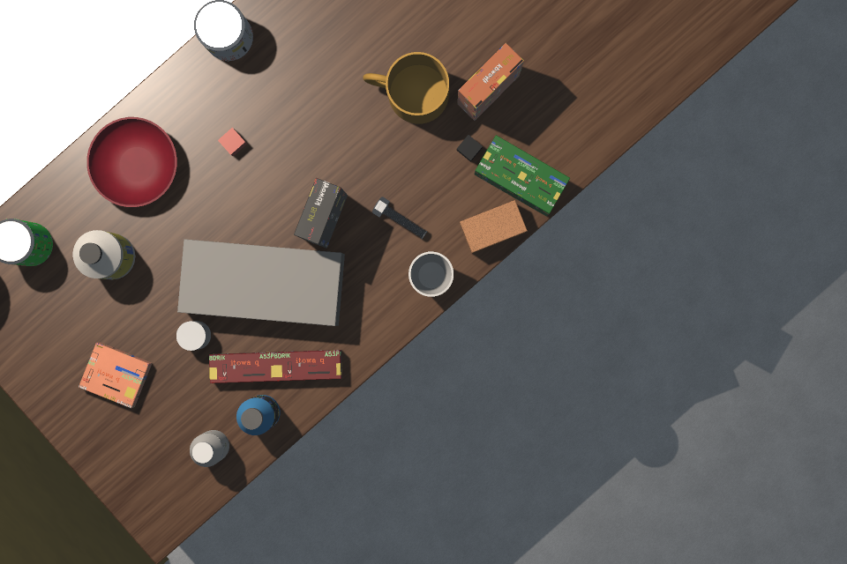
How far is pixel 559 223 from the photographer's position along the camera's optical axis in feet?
10.934

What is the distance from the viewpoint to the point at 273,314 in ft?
7.943

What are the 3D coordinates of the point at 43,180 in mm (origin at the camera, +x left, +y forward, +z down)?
(573, 2510, -154)

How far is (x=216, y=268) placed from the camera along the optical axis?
7.950 ft

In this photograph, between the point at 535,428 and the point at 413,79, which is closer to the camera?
the point at 413,79

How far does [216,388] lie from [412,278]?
34.9 centimetres

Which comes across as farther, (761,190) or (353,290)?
(761,190)

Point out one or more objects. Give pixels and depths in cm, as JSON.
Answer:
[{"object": "cup", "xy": [430, 274], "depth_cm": 249.6}, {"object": "bottle", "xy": [209, 448], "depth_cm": 238.9}]

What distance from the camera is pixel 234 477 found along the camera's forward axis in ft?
8.203

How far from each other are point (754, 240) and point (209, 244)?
1.329 metres

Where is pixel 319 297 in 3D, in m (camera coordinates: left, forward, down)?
(0.151, 2.421, 0.022)

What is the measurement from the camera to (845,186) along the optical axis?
10.912ft

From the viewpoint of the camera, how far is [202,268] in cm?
242.3

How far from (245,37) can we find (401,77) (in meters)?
0.243

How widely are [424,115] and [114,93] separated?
1146 mm

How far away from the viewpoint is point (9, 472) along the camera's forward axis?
2.858m

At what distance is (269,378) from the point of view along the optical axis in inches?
97.09
